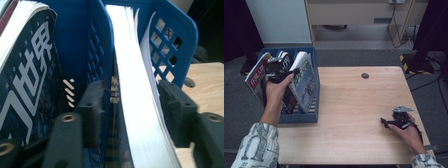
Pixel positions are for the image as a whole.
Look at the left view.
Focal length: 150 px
Which is more close to camera, the blue divider wall at x=97, y=52 or the dark-covered magazine at x=19, y=87?
1) the dark-covered magazine 2) the blue divider wall
1)
Depth ordering question: the point at x=75, y=33 in front of the point at x=73, y=91 relative to the camera?
1) No 2) Yes
2)
I'd like the distance from the camera to the point at x=9, y=87.
1) 81 cm 2) 8 cm 3) 38 cm 4) 18 cm
2)
how far is it the blue divider wall at x=97, y=52 to the point at x=10, y=49
1) 15 cm 2) 8 cm
2)
Quick sanity check: the point at x=10, y=49 more than 4.9 cm out from the camera?
1) Yes 2) No
1)
Depth estimate for the point at x=68, y=32, please.
1) 117 cm 2) 63 cm 3) 18 cm 4) 34 cm
3)
